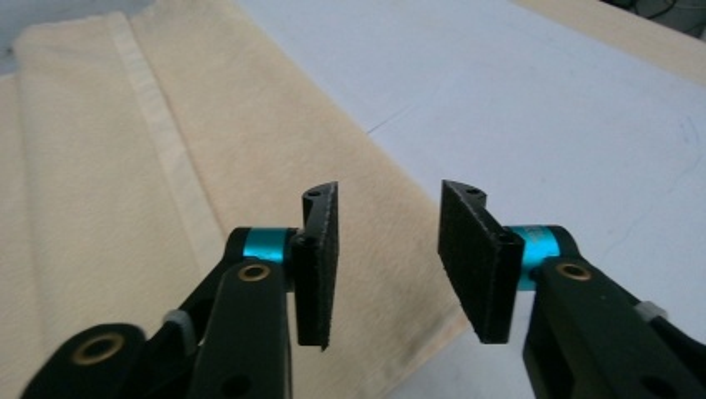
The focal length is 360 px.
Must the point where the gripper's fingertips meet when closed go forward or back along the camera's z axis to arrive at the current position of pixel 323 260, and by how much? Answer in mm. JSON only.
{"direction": "back", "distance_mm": 37}

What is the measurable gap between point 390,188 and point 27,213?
213 millimetres

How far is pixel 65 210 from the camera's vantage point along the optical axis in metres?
0.21

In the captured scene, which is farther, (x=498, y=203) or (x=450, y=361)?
(x=498, y=203)

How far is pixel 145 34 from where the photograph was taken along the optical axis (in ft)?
1.01

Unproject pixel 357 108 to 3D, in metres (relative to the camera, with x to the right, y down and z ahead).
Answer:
(0.003, -0.058, 0.232)

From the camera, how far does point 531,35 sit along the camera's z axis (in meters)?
0.25

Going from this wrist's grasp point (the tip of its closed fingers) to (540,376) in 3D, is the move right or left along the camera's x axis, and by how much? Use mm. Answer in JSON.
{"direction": "right", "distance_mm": 27}

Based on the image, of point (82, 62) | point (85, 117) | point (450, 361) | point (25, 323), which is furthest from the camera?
point (82, 62)

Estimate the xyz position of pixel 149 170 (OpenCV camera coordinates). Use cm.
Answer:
(-12.5, -1.7, 22.0)

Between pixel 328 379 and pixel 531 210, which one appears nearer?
pixel 328 379

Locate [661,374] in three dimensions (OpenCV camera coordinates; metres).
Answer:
(0.039, 0.023, 0.046)

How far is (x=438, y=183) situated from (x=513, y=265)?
12.3 cm

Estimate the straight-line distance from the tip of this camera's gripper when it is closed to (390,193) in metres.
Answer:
0.08

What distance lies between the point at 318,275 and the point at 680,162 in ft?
0.69

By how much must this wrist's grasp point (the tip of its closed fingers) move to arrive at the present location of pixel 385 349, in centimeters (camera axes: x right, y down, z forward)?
(0.5, 5.7, 3.9)

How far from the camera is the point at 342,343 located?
15.4 cm

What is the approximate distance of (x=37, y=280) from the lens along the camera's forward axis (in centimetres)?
18.6

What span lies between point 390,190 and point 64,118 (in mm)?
240

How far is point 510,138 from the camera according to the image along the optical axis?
0.674 feet

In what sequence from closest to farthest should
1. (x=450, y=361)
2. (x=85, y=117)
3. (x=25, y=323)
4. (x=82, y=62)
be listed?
(x=450, y=361) → (x=25, y=323) → (x=85, y=117) → (x=82, y=62)

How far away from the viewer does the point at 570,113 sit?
0.21 metres

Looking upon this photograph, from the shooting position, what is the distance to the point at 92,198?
21.3cm

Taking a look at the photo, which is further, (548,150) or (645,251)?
(548,150)

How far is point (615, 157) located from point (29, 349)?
0.30m

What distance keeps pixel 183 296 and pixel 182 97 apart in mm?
150

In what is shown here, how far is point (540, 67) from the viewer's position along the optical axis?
23.5 cm
